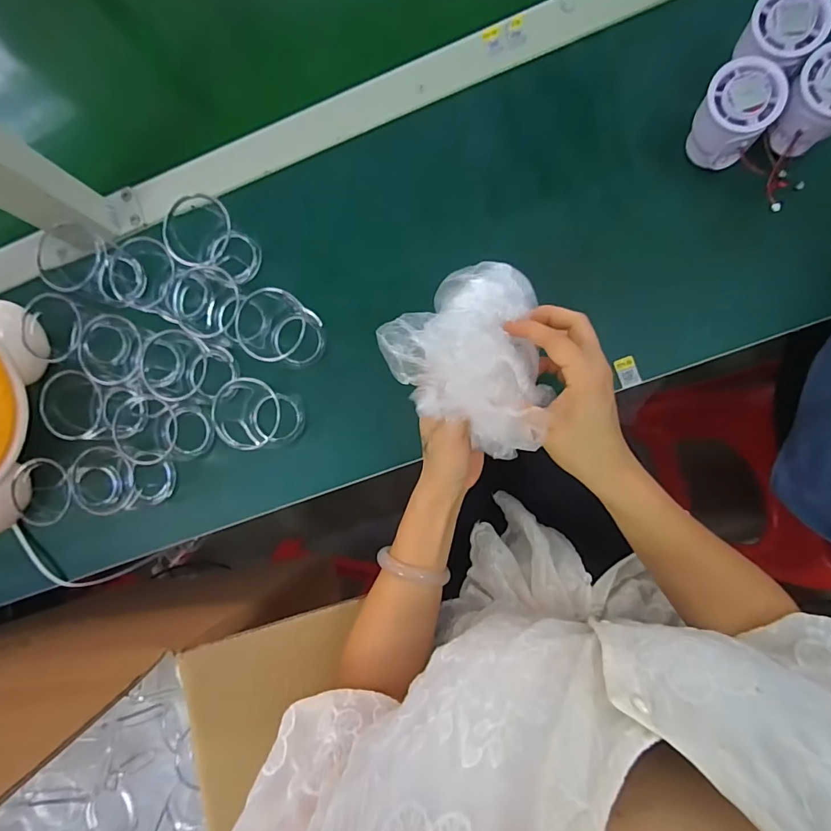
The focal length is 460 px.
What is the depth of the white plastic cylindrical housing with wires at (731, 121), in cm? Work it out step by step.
Endpoints: (763, 57), (703, 169)
True span: about 9.8 cm
Span in the image = sqrt((763 - 703)^2 + (169 - 57)^2) = 127 px
Depth = focal length * true span / span in the image = 460 * 9.8 / 127 = 35.5 cm
